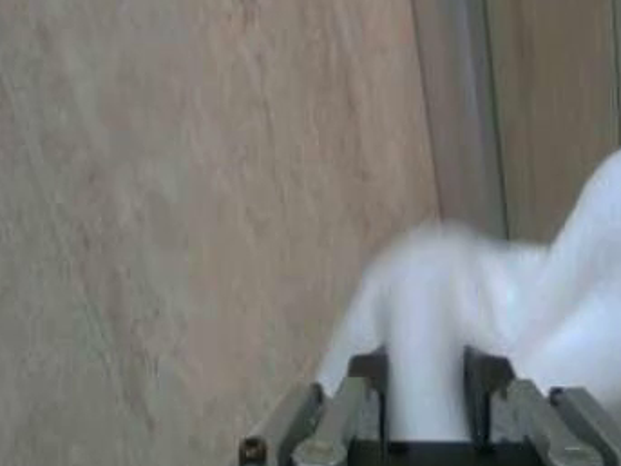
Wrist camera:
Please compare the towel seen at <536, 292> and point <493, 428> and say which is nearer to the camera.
Between the towel seen at <536, 292> and point <493, 428>, the one that comes first in depth is point <493, 428>.
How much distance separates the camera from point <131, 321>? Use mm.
Point <131, 321> sits 267 mm from the camera.
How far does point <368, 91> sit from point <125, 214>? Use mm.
Point <125, 214> and point <368, 91> sit about 167 mm from each other.
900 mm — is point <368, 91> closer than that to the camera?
Yes
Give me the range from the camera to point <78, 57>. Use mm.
Along the camera's viewing axis, point <78, 57> is 236 mm out.
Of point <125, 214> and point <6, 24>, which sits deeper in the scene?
From the camera's viewpoint, the farther of point <125, 214> and point <6, 24> is point <125, 214>.
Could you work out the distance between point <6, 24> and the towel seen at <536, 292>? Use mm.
A string stretched from point <6, 24> to the towel seen at <536, 292> would measure 205 mm.
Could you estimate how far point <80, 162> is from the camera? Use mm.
Relative to the camera, point <80, 162> sits at a depth of 242 mm.
